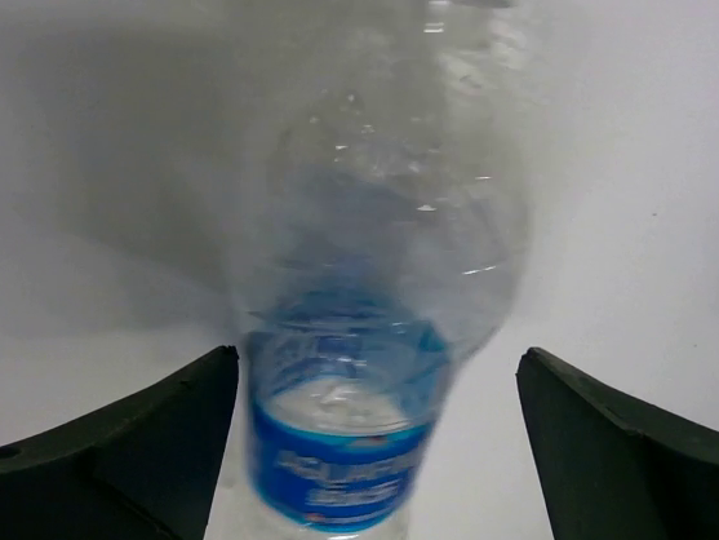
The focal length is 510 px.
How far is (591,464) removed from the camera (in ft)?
0.308

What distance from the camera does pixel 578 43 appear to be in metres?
0.130

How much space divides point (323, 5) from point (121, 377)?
137 mm

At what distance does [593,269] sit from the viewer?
0.578ft

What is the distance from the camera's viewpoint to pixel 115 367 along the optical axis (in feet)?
0.575

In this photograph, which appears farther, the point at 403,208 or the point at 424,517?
the point at 424,517

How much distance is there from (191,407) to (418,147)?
0.089 metres

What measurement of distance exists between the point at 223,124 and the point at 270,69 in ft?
0.061

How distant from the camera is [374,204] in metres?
0.151

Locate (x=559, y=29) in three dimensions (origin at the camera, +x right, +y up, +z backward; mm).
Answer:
(51, 62, -128)

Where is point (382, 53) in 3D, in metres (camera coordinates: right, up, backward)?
(0.006, 0.054, -0.127)

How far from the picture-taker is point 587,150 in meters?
0.149

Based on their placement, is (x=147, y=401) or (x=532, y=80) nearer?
(x=147, y=401)

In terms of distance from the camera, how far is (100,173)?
0.446ft

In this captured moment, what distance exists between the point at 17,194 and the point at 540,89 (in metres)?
0.142

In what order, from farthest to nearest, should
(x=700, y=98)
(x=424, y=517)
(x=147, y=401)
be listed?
(x=424, y=517), (x=700, y=98), (x=147, y=401)

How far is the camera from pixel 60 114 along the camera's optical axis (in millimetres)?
126

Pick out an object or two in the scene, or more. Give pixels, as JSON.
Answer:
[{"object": "clear blue-labelled plastic bottle", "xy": [345, 463]}]
